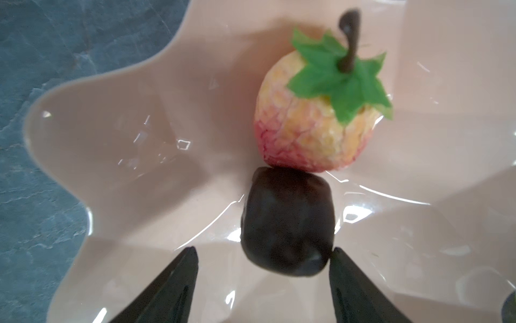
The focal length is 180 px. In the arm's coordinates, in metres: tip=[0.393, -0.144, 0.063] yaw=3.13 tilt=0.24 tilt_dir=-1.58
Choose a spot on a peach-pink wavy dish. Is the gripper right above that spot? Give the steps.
Peach-pink wavy dish: at (125, 140)
Where the gripper would land: (259, 260)
Offset right in the picture ≈ -0.063 m
Offset up in the picture ≈ 0.058 m
Picture right, in the arm's axes = (cos(yaw), sin(yaw)) = (cos(3.13), sin(3.13)) = (-1.000, 0.012)
Picture up, in the arm's axes = (-sin(yaw), cos(yaw)) = (-0.012, -1.000)
Move = offset right * picture right + offset up * picture up = -0.063 * (-1.000, 0.012) + 0.058 * (-0.012, -1.000) = (0.062, -0.059) m
New position = tip + move = (0.393, -0.144) + (0.062, -0.059) = (0.455, -0.203) m
Distance to move = sqrt(0.062^2 + (-0.059)^2) = 0.086 m
Lined up (within 0.02 m)? 0.086 >= 0.02, so no
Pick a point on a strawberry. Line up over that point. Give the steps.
Strawberry: at (315, 117)
Where the gripper would land: (259, 260)
Offset right in the picture ≈ 0.019 m
Offset up in the picture ≈ 0.069 m
Picture right, in the arm's axes = (cos(yaw), sin(yaw)) = (cos(3.13), sin(3.13)) = (-1.000, 0.012)
Picture up, in the arm's axes = (-sin(yaw), cos(yaw)) = (-0.012, -1.000)
Move = offset right * picture right + offset up * picture up = 0.019 * (-1.000, 0.012) + 0.069 * (-0.012, -1.000) = (-0.020, -0.069) m
New position = tip + move = (0.393, -0.144) + (-0.020, -0.069) = (0.373, -0.213) m
Distance to move = sqrt((-0.020)^2 + (-0.069)^2) = 0.072 m
Already lined up (within 0.02 m)? 0.072 >= 0.02, so no
